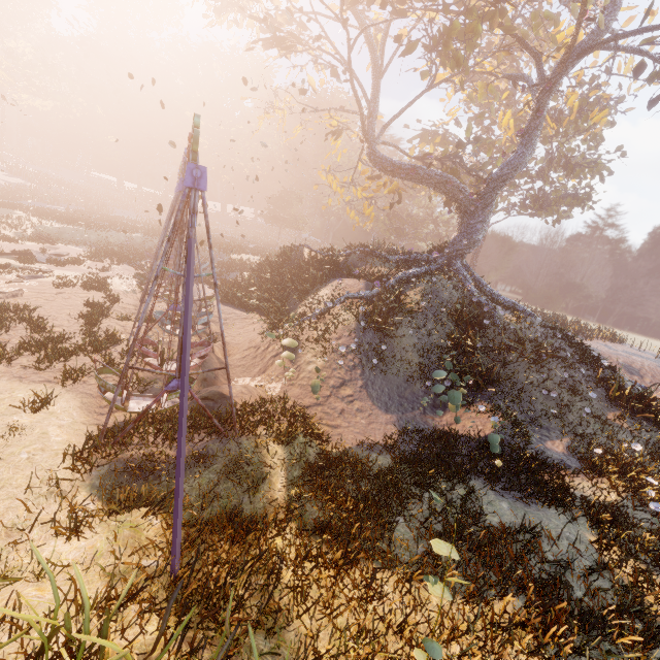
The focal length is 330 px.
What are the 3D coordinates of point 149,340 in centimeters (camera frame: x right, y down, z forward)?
(-621, 37, 1132)

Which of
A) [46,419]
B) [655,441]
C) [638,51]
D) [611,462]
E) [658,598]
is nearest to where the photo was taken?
[658,598]

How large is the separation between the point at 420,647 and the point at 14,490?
23.7 feet

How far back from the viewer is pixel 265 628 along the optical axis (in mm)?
4414

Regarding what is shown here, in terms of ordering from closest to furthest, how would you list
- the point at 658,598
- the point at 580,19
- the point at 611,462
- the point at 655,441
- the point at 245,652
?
the point at 245,652 → the point at 658,598 → the point at 611,462 → the point at 655,441 → the point at 580,19

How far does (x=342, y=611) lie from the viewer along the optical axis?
4.92 meters

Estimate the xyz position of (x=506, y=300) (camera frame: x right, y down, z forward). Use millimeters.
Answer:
(9915, -1648, 18500)

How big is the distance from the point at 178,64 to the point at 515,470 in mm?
84358

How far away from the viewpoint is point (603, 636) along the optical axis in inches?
204

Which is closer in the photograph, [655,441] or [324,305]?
[655,441]

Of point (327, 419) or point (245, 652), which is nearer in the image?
point (245, 652)

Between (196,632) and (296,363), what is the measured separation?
1001 cm

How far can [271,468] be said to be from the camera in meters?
7.80

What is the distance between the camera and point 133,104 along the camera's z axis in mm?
60594

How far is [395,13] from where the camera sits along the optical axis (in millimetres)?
17125

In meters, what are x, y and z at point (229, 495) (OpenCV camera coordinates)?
(-2.26, 3.72, 7.42)

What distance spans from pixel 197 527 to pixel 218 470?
1.79 metres

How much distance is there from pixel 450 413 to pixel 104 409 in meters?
11.4

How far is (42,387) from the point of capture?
29.5 ft

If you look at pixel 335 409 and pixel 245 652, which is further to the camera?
pixel 335 409

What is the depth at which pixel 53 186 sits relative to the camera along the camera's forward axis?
5228cm

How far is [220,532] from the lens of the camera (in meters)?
5.94

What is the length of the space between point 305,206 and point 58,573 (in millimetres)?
68038
